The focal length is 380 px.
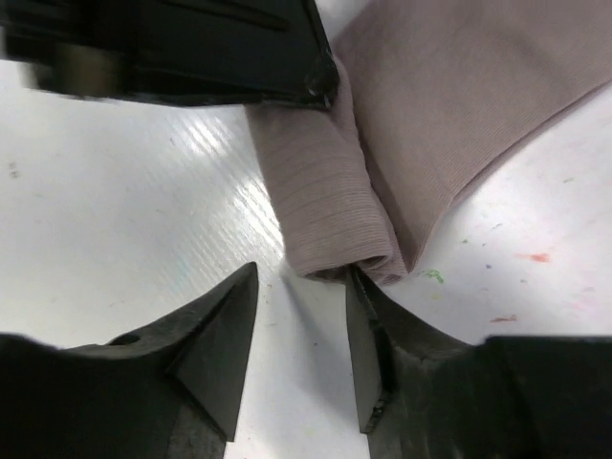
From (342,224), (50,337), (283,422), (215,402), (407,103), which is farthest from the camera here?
(50,337)

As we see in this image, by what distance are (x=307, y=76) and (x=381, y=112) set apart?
0.041 meters

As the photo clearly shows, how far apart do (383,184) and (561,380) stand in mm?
126

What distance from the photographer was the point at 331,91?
0.138m

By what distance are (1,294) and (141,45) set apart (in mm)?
212

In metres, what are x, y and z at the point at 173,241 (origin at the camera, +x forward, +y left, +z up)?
(0.183, 0.068, -0.007)

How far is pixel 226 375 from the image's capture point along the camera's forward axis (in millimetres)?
100

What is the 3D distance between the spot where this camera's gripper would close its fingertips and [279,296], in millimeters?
26

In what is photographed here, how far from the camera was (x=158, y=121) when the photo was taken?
182 mm

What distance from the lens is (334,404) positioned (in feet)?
0.543

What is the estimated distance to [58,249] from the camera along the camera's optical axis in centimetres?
20.2

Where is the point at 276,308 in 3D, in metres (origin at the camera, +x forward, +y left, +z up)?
(0.170, 0.017, -0.037)

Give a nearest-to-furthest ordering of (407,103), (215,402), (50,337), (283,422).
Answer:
(215,402) → (407,103) → (283,422) → (50,337)

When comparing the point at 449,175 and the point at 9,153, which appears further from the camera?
the point at 9,153

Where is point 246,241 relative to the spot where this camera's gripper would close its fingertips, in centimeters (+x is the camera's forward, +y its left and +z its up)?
(2.3, 2.6, 1.2)

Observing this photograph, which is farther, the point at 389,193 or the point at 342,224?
the point at 389,193

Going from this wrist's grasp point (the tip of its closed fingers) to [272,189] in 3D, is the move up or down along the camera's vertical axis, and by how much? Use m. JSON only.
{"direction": "up", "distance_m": 0.032}

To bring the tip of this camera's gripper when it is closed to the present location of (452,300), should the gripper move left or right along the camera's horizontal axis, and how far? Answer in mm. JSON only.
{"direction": "right", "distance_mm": 61}

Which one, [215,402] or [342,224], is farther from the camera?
[342,224]

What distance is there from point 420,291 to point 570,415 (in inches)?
4.97

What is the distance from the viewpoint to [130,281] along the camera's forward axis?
19.1 cm

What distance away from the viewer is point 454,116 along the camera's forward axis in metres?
0.146

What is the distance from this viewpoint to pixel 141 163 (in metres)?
0.186

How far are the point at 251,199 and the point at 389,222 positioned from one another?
6.4 centimetres

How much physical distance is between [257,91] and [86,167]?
0.131 meters

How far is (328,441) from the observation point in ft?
0.548

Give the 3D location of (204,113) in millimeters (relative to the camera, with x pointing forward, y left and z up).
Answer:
(175, 51, 53)
